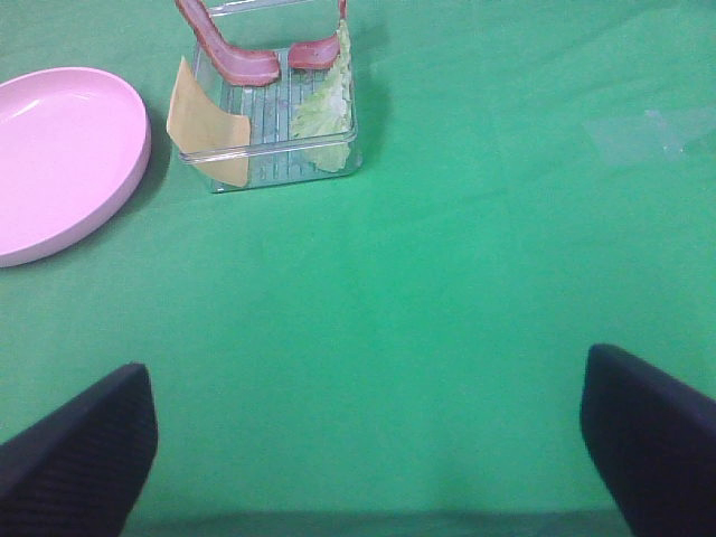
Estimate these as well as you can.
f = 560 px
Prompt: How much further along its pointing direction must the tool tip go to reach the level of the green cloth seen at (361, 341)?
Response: Something like 21 cm.

